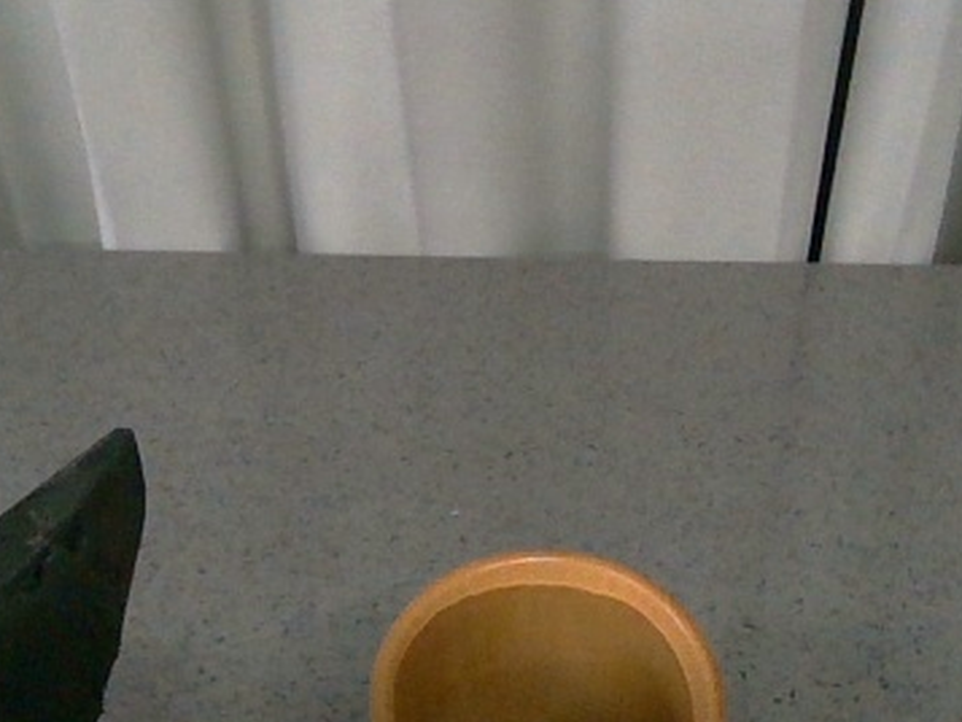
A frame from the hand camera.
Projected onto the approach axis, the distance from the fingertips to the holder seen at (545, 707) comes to 11.7 cm.
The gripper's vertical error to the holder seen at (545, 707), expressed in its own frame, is 20.0 cm down.
